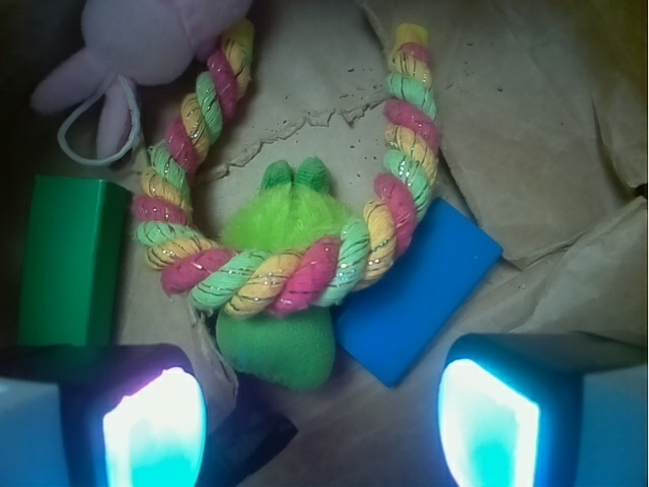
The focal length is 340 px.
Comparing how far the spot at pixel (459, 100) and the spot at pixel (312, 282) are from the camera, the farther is the spot at pixel (459, 100).
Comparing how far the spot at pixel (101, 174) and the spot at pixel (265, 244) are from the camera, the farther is the spot at pixel (101, 174).
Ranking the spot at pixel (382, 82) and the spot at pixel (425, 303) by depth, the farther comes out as the spot at pixel (382, 82).
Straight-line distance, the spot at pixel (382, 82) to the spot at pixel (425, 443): 14 cm.
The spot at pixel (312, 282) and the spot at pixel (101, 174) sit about 11 cm from each other.
